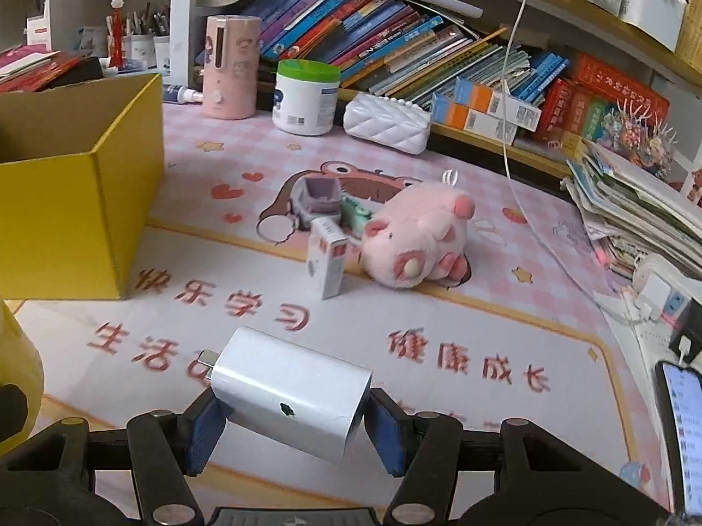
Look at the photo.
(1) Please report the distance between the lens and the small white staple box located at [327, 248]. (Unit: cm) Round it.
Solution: About 28 centimeters.
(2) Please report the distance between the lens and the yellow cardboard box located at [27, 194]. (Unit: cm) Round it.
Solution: About 21 centimeters.
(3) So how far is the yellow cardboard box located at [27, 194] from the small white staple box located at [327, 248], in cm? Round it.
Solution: About 20 centimeters.
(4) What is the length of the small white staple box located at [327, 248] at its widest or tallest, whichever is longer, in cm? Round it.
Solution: About 6 centimeters.
